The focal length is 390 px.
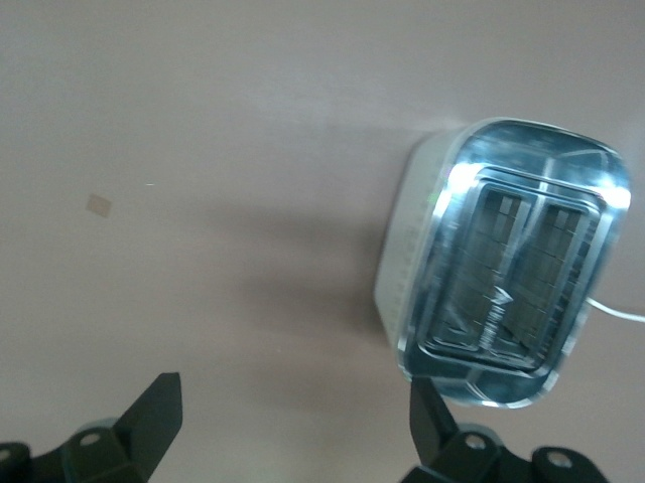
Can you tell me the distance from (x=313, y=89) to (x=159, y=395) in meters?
0.414

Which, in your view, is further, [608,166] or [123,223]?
[123,223]

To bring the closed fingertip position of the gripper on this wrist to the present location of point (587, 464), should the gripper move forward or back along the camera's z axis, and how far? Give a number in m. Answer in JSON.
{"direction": "back", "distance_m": 0.069}

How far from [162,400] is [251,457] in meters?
0.521

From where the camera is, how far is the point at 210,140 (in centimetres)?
48.0

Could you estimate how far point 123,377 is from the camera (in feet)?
1.804

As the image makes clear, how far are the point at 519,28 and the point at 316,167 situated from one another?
28.8 centimetres

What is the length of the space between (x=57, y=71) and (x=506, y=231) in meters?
0.529

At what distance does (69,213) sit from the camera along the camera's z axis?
49.9 cm

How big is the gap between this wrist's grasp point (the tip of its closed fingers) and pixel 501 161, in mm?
242

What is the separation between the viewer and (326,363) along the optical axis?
21.45 inches

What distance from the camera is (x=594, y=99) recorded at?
470 mm

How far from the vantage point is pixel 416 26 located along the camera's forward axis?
17.84 inches

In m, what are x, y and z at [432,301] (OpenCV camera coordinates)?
(0.091, 0.050, 0.331)

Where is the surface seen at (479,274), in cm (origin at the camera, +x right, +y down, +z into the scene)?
(13.9, 2.8, 35.1)

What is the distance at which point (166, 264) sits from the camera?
0.514 metres

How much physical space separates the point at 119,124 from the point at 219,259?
0.675 feet

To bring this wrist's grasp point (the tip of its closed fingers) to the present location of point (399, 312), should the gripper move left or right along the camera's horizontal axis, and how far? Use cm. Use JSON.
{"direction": "right", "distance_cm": 7.8}

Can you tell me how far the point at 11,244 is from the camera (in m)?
0.508

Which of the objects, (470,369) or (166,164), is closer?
(470,369)

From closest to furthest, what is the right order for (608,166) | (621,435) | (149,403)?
(149,403) → (608,166) → (621,435)

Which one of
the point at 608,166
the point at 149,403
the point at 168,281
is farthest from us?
the point at 168,281

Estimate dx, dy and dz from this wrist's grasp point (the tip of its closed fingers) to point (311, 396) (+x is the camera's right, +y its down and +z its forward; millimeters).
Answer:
(-8, 161, 392)

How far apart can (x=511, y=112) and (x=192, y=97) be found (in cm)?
38.8

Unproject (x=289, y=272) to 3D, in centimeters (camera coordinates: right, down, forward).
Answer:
(-4.7, 3.8, 51.6)

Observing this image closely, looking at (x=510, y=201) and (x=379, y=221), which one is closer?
(x=510, y=201)

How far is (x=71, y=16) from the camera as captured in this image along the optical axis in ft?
1.477
